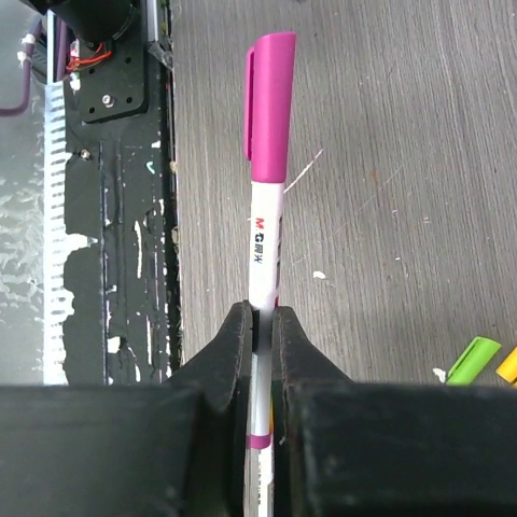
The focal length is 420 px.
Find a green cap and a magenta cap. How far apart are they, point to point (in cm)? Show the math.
Green cap: at (483, 349), depth ≈ 26.7 cm
Magenta cap: at (269, 67), depth ≈ 11.7 cm
Difference across the image ≈ 17.4 cm
Depth difference = 26.7 - 11.7 = 15.0 cm
Distance = √(difference across the image² + depth difference²) = √(17.4² + 15.0²) = 23.0 cm
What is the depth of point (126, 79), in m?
0.380
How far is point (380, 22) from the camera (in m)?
0.327
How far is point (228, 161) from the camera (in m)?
0.350
